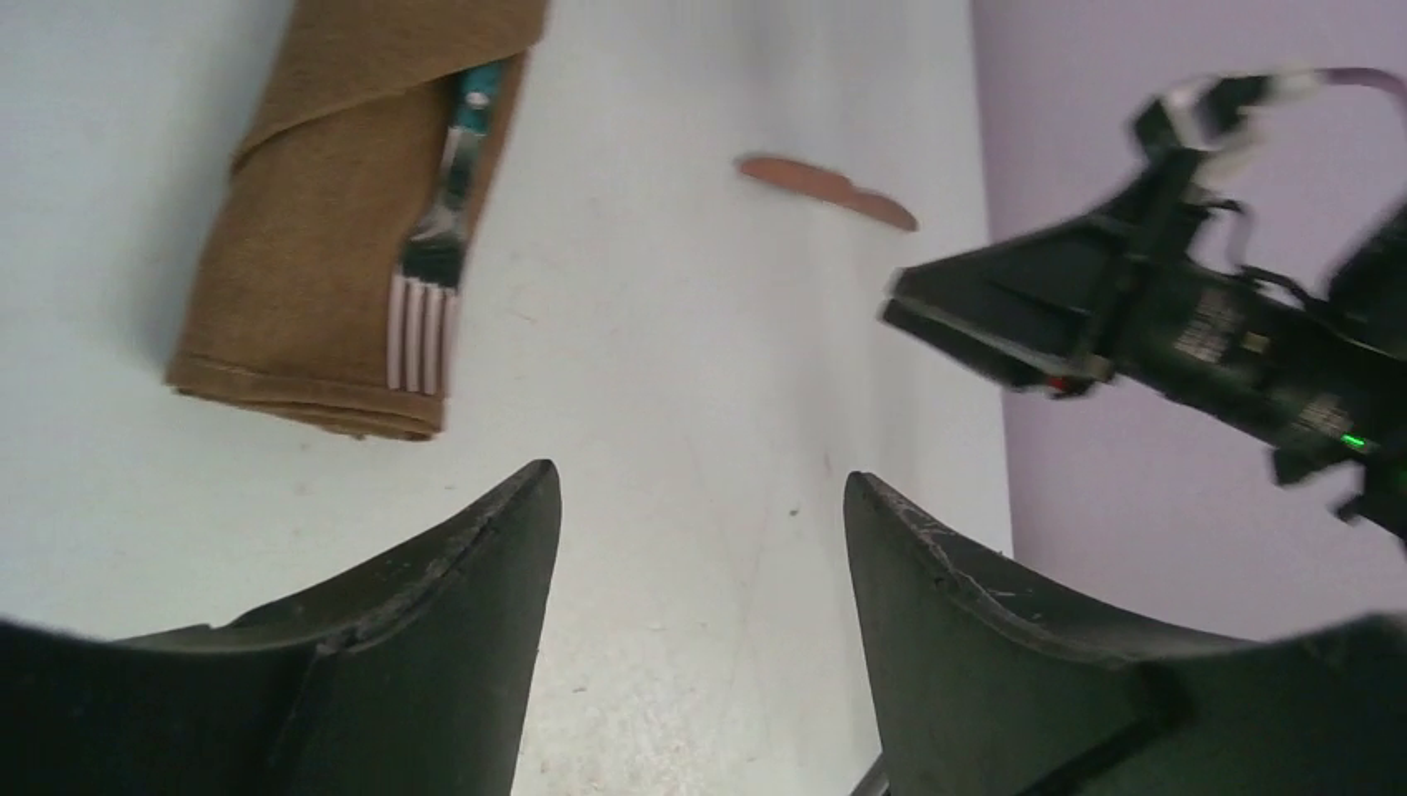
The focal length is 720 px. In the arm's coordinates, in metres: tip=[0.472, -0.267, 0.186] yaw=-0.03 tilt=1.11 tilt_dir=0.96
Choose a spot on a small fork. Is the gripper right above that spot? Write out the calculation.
Small fork: pixel (422, 327)
Going straight down, the gripper lands at: (373, 440)
Gap right in the picture ~ 0.013 m
Gap up in the picture ~ 0.041 m
Picture right, in the arm's axes = (cos(yaw), sin(yaw)) = (cos(-0.03), sin(-0.03)) = (1.000, -0.030)
Picture up, in the arm's axes = (-sin(yaw), cos(yaw)) = (0.030, 1.000)
Move = gap right * picture right + gap up * picture up = 0.013 * (1.000, -0.030) + 0.041 * (0.030, 1.000) = (0.014, 0.041) m
New position = tip + move = (0.472, -0.267) + (0.014, 0.041) = (0.486, -0.226) m
Distance to move = sqrt(0.014**2 + 0.041**2) = 0.043 m
Lined up (within 0.02 m)? 0.043 >= 0.02, so no
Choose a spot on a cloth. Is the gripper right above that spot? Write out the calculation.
Cloth: pixel (334, 174)
Going straight down, the gripper lands at: (373, 440)
Gap right in the picture ~ -0.018 m
Gap up in the picture ~ 0.090 m
Picture right, in the arm's axes = (cos(yaw), sin(yaw)) = (cos(-0.03), sin(-0.03)) = (1.000, -0.030)
Picture up, in the arm's axes = (-sin(yaw), cos(yaw)) = (0.030, 1.000)
Move = gap right * picture right + gap up * picture up = -0.018 * (1.000, -0.030) + 0.090 * (0.030, 1.000) = (-0.015, 0.091) m
New position = tip + move = (0.472, -0.267) + (-0.015, 0.091) = (0.457, -0.176) m
Distance to move = sqrt((-0.015)**2 + 0.091**2) = 0.092 m
Lined up (within 0.02 m)? 0.092 >= 0.02, so no
